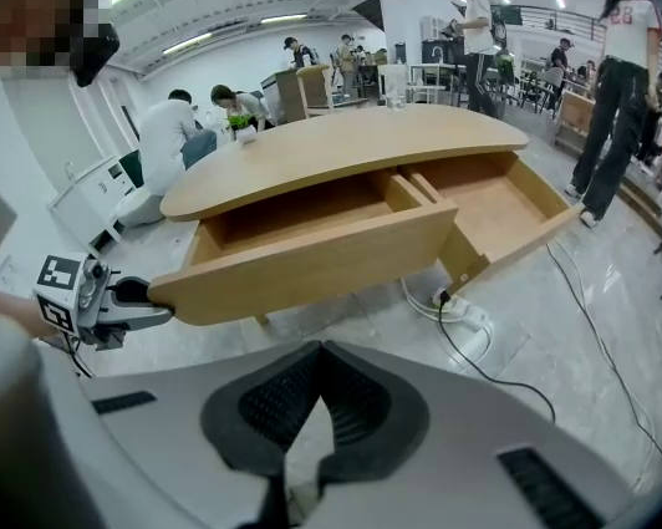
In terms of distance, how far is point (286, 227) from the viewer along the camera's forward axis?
34.4cm

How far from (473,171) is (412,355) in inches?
20.55

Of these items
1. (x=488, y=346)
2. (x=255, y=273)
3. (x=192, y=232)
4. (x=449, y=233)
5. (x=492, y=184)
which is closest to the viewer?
(x=255, y=273)

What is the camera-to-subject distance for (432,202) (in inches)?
10.42

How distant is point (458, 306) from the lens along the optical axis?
19.90 inches

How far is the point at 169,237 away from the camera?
3.543 ft

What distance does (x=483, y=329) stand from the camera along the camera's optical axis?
1.576 feet

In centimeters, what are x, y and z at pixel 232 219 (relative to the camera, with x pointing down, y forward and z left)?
(-10.0, 39.0, 22.6)

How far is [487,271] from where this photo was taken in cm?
21.1

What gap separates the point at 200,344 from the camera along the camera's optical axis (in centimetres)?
58.1

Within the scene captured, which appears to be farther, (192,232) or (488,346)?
(192,232)

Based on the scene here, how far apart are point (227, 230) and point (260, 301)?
209 mm

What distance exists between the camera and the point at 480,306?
52.5cm

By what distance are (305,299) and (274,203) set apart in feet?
0.795

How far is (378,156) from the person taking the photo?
260 mm

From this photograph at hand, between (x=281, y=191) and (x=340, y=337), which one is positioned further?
(x=340, y=337)

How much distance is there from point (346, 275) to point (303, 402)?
17.8cm

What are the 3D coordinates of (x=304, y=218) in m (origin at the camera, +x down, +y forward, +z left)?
(-0.089, 0.352, 0.052)

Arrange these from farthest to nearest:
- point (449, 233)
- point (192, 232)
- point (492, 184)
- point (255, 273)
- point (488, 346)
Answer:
point (192, 232) > point (488, 346) > point (492, 184) > point (449, 233) > point (255, 273)

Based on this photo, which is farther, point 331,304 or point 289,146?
point 331,304

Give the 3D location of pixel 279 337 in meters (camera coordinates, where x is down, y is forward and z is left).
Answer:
(0.236, 0.573, 0.163)

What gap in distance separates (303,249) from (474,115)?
2.413ft

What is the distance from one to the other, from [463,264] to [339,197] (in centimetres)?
26.2
